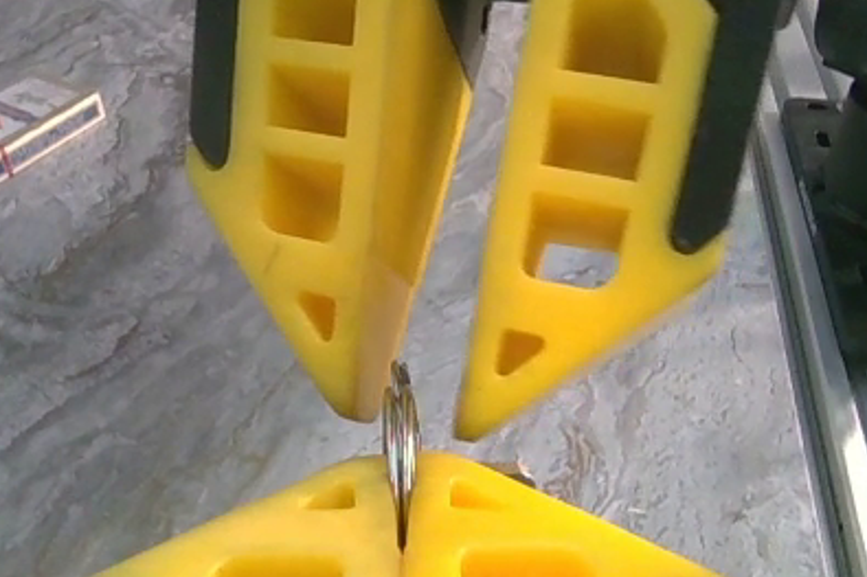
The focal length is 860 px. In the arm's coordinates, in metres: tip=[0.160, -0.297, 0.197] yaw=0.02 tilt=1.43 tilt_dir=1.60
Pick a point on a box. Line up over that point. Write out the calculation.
Box: at (1, 137)
Going straight down, the gripper lands: below the image
Gap right in the image ~ -0.221 m
Gap up in the image ~ 0.344 m
Image right, in the arm's axes = (cos(yaw), sin(yaw)) = (cos(0.02), sin(0.02)) = (1.000, 0.020)
Image up, in the arm's axes = (-sin(yaw), cos(yaw)) = (-0.020, 1.000)
Move = gap right * image right + gap up * image up = -0.221 * (1.000, 0.020) + 0.344 * (-0.020, 1.000) = (-0.228, 0.340) m
Target = tip + move = (0.160, -0.297) + (-0.228, 0.340) = (-0.068, 0.043) m
Length of the move = sqrt((-0.228)**2 + 0.340**2) = 0.409 m
Already lined up (within 0.02 m)? 0.409 >= 0.02, so no
